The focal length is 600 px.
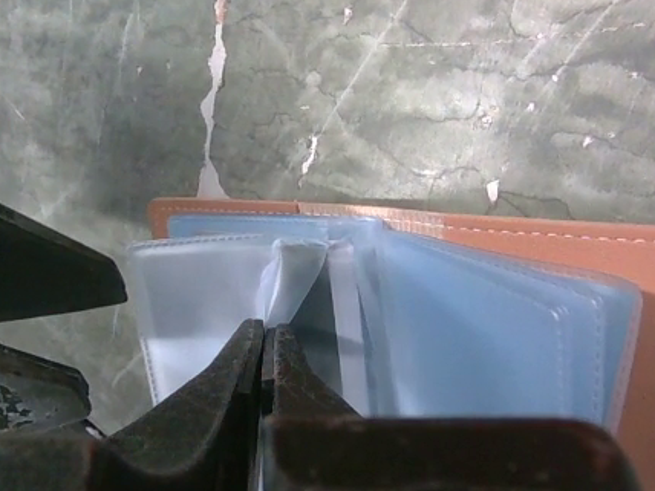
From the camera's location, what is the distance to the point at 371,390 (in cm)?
15.1

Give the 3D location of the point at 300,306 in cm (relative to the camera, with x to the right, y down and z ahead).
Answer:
(-0.7, 1.5, 14.9)

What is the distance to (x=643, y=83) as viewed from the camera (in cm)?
11.1

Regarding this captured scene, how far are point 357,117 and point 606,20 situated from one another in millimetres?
56

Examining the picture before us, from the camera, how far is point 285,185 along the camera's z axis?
0.537 ft

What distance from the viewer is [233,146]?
171 mm

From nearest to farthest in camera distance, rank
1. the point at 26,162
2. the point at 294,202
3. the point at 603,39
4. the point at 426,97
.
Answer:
the point at 603,39 → the point at 426,97 → the point at 294,202 → the point at 26,162

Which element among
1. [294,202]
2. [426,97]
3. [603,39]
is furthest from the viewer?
[294,202]

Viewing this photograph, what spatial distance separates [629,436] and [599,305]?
30mm

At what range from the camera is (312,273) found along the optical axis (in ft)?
0.49

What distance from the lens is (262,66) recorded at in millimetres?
158

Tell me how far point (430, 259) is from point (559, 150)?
35 millimetres

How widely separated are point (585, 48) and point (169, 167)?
0.402ft

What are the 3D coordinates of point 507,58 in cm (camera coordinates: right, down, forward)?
(3.6, -3.7, 12.3)

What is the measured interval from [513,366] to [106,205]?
0.493ft

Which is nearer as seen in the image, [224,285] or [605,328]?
[605,328]

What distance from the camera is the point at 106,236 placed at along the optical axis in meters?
0.22

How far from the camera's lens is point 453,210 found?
0.14m

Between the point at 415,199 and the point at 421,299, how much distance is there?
0.076 feet

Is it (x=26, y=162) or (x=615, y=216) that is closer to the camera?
(x=615, y=216)

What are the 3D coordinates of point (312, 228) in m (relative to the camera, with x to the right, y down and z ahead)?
(-0.004, -0.004, 0.154)

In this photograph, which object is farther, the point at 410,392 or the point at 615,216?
the point at 410,392

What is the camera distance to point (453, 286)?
0.14 m
